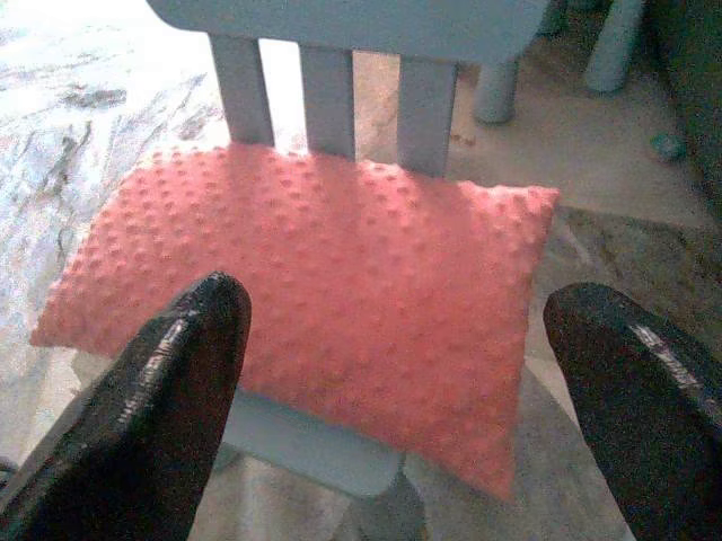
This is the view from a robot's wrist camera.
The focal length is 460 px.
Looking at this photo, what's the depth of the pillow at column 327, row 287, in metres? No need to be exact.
0.34 metres.
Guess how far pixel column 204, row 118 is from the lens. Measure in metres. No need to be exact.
1.09 metres.
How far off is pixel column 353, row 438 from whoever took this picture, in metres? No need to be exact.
0.36 metres.
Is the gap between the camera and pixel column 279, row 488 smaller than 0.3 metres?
Nope.
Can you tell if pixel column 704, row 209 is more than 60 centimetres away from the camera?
Yep.
